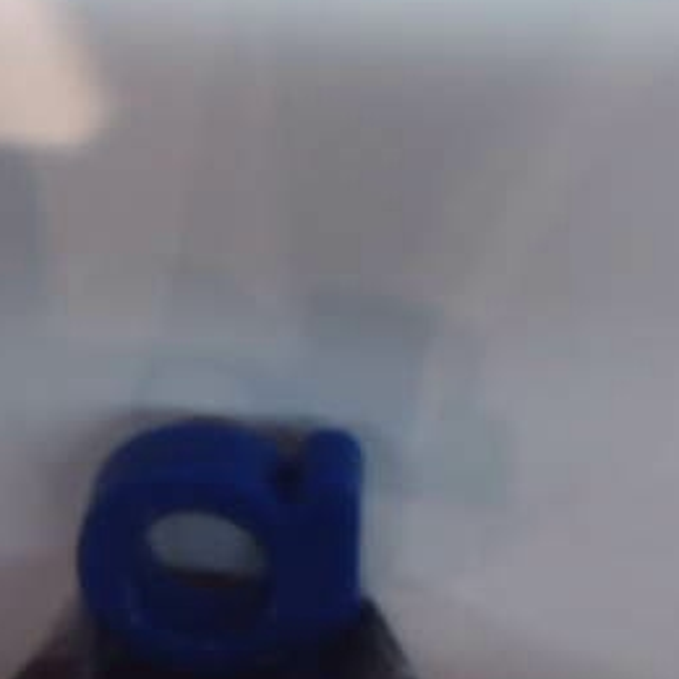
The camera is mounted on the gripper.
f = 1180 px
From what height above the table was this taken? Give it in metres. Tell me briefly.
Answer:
The camera is at 0.081 m.
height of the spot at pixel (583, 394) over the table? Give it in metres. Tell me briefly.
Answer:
Its height is 0.000 m.
